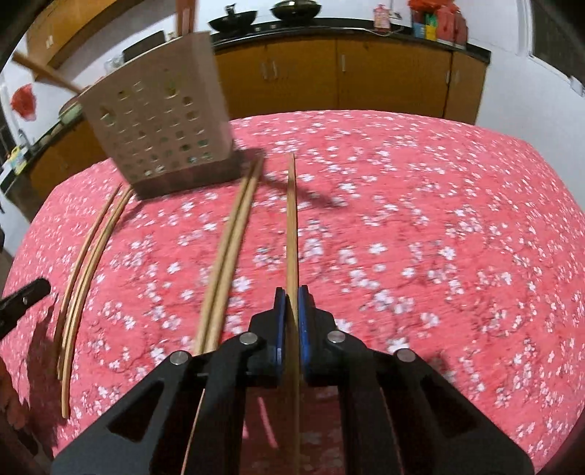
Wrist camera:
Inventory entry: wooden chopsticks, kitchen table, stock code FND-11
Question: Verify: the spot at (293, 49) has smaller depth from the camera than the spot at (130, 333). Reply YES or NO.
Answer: NO

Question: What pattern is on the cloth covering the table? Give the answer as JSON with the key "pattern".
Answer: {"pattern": "small white flowers"}

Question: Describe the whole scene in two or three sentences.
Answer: A black gripper reaches over a table covered in a pinkish-red flowered cloth, with thin wooden sticks lying on it. A greyish holder with small holes in its sides stands on the table and has more sticks in it. Behind the table are wooden cabinets with a dark countertop holding pans and other items.

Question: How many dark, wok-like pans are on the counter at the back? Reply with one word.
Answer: Two

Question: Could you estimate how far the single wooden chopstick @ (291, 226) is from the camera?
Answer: Roughly 16.3 cm

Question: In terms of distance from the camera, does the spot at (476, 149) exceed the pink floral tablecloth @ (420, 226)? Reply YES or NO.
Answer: YES

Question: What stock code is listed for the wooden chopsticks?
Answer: FND-11

